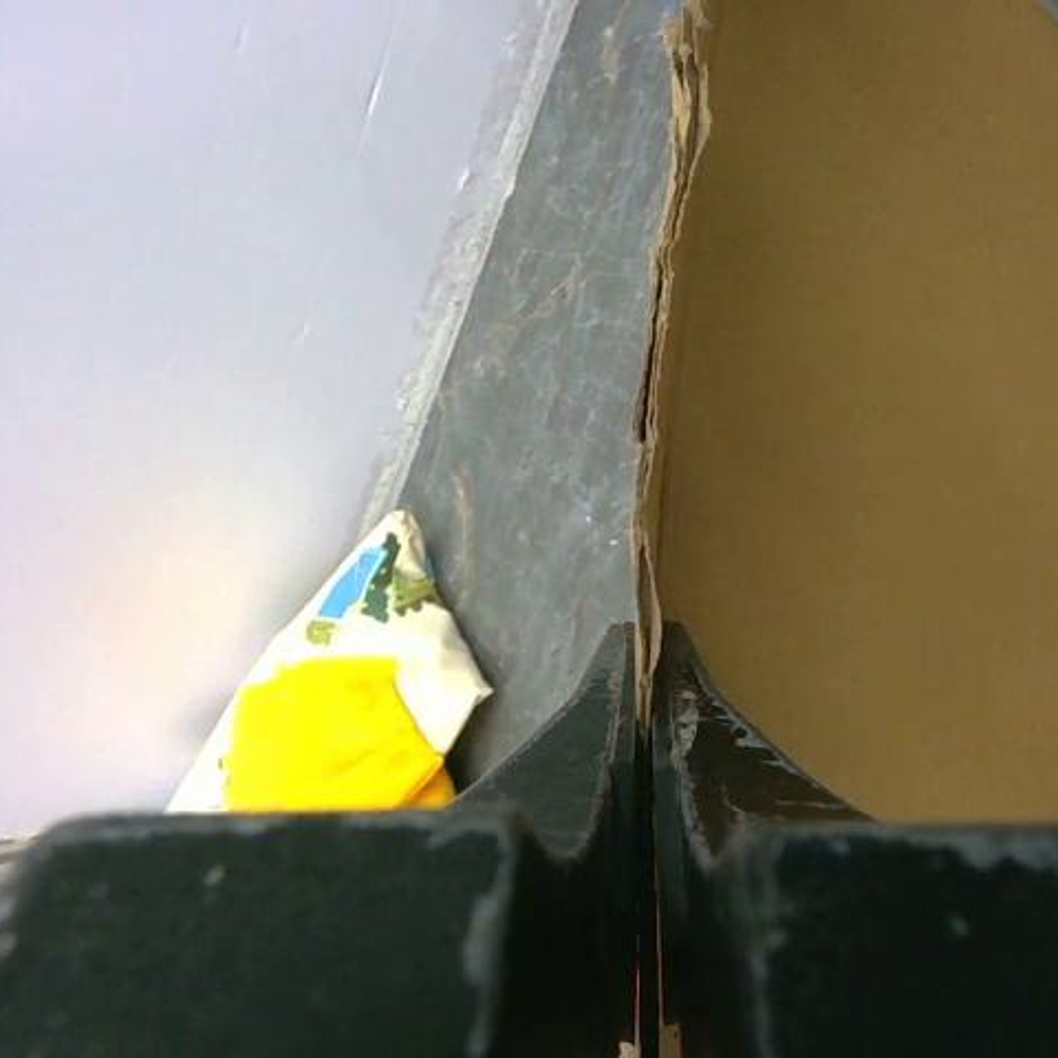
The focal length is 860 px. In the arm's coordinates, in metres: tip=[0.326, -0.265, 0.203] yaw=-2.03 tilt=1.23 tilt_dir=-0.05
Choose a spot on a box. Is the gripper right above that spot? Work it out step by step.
Box: pixel (995, 486)
Spot straight below the gripper: (765, 642)
Error right in the picture ~ 0.016 m
Error up in the picture ~ 0.039 m
Picture right, in the arm's axes = (cos(yaw), sin(yaw)) = (cos(-2.03), sin(-2.03)) = (-0.443, -0.896)
Picture up, in the arm's axes = (-sin(yaw), cos(yaw)) = (0.896, -0.443)
Move = error right * picture right + error up * picture up = 0.016 * (-0.443, -0.896) + 0.039 * (0.896, -0.443) = (0.028, -0.032) m
Goal = tip + move = (0.326, -0.265) + (0.028, -0.032) = (0.354, -0.297) m
Length of the move = sqrt(0.028**2 + (-0.032)**2) = 0.043 m
Lined up (within 0.02 m)? 0.043 >= 0.02, so no
